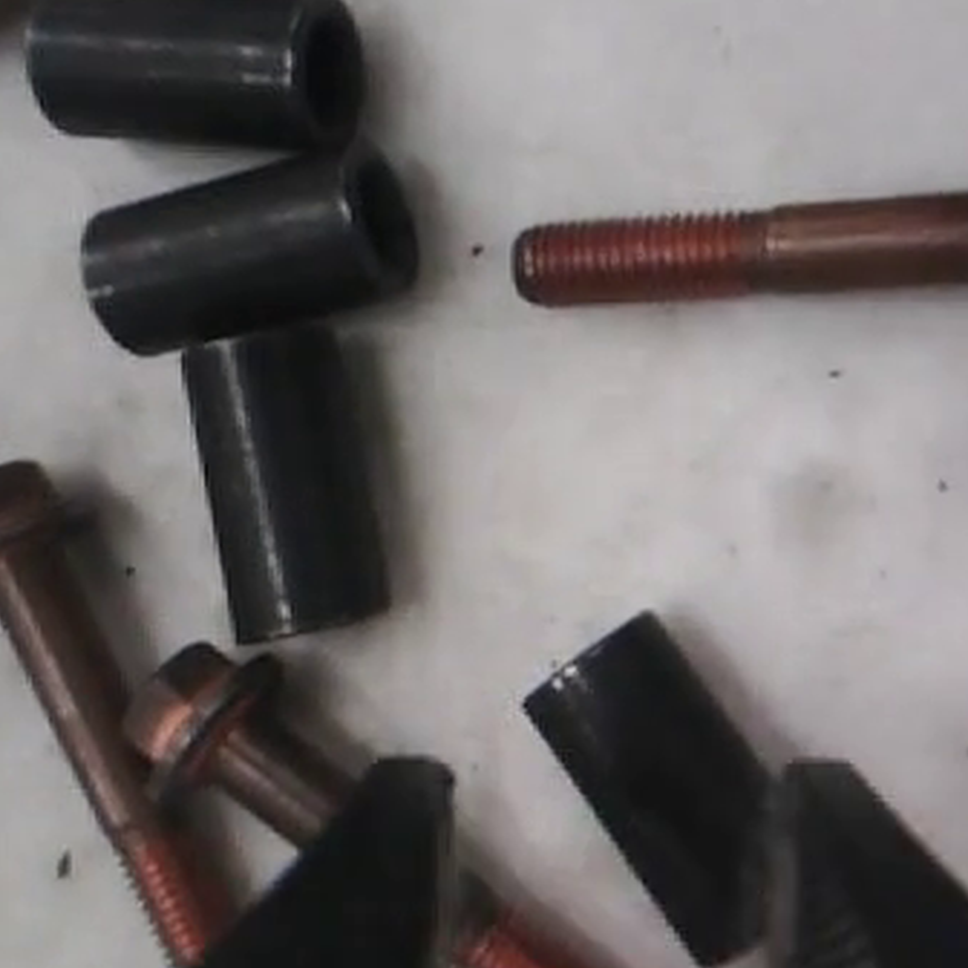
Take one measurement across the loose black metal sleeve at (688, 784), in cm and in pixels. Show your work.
Physical size ~ 1.7 cm
Endpoints: (612, 837), (748, 744)
Size in pixels = sqrt((748 - 612)**2 + (837 - 744)**2) = 165 px
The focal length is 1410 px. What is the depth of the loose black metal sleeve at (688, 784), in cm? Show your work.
Distance = focal length * physical size / size in pixels = 1410 * 1.7 / 165 = 14.5 cm
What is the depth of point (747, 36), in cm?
15.9
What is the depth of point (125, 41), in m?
0.158
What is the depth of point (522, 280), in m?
0.157
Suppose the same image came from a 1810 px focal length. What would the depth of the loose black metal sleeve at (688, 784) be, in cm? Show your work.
Distance = focal length * physical size / size in pixels = 1810 * 1.7 / 165 = 18.6 cm
